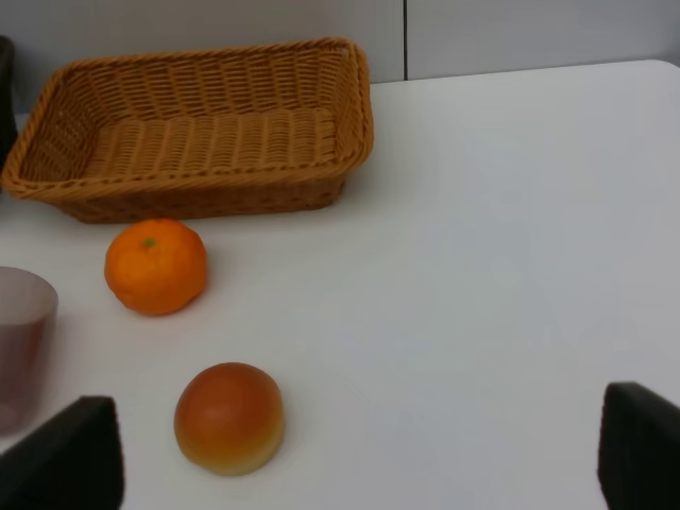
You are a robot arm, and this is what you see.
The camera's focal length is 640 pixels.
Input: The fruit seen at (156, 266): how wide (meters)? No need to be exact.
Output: 0.07 m
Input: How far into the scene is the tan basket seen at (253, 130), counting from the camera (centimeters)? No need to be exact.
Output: 58 cm
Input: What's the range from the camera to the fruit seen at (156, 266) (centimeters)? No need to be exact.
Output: 44 cm
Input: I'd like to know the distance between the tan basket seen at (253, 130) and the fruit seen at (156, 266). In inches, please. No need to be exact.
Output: 8 in
